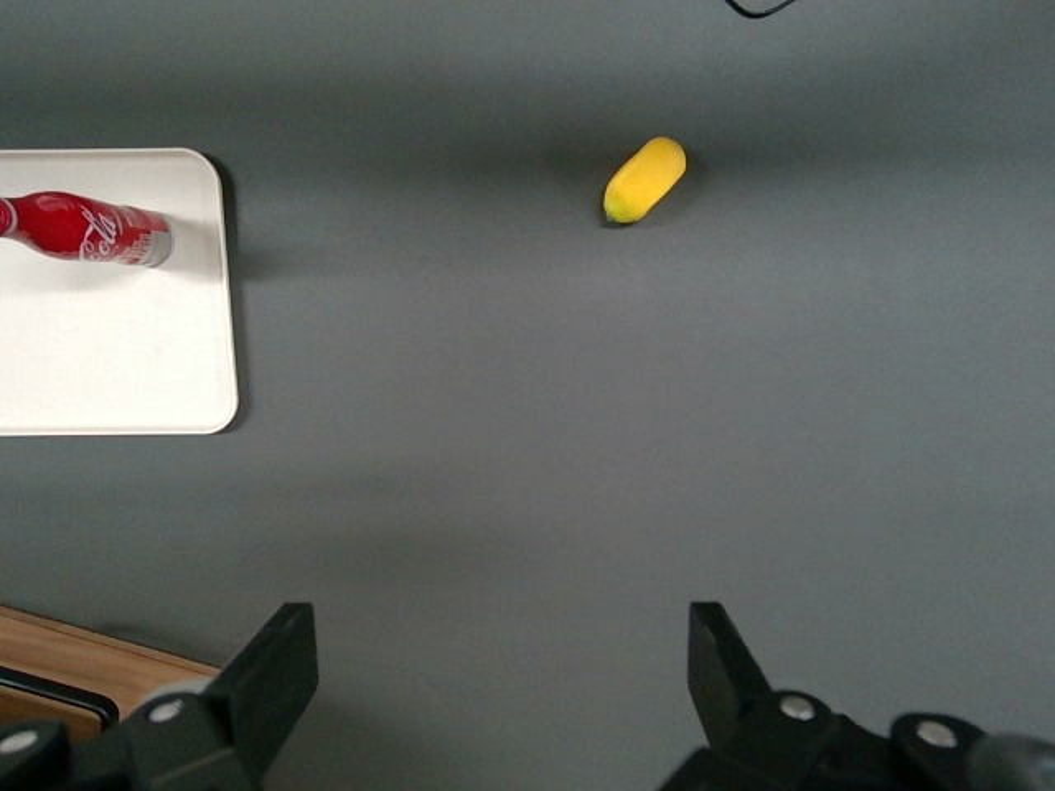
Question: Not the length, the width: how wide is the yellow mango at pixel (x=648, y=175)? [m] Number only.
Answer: 0.042

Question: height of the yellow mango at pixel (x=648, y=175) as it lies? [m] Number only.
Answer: 0.050

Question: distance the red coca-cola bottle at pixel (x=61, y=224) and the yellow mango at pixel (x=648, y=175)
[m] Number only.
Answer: 0.460

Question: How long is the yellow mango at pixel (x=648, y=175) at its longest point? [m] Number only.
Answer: 0.083

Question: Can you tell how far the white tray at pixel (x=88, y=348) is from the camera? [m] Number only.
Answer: 0.610

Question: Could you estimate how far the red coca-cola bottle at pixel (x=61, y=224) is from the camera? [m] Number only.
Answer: 0.470

